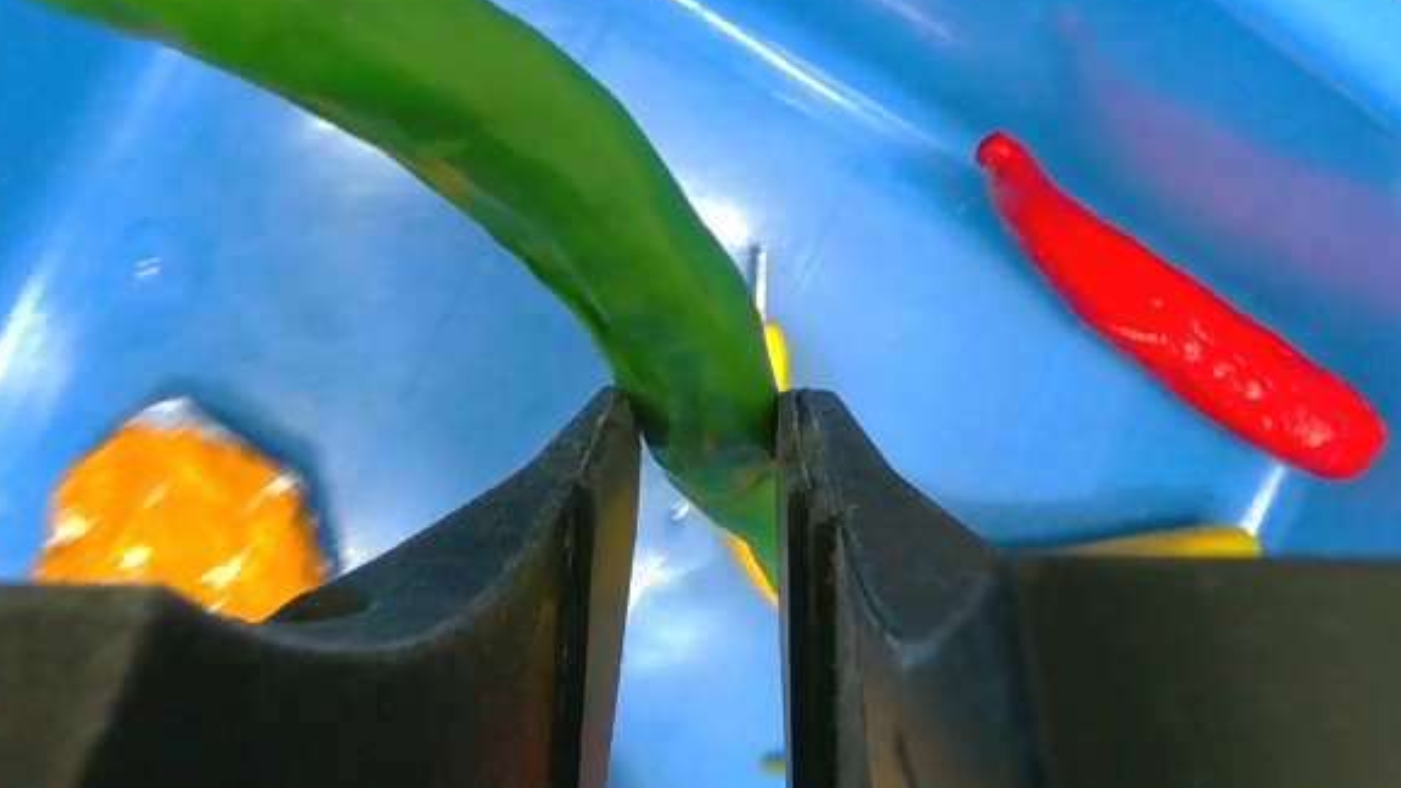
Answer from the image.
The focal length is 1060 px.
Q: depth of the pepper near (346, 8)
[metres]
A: 0.08 metres
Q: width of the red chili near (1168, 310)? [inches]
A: 1 inch
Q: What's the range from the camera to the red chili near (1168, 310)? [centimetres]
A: 28 centimetres
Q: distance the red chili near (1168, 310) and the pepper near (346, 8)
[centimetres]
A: 24 centimetres
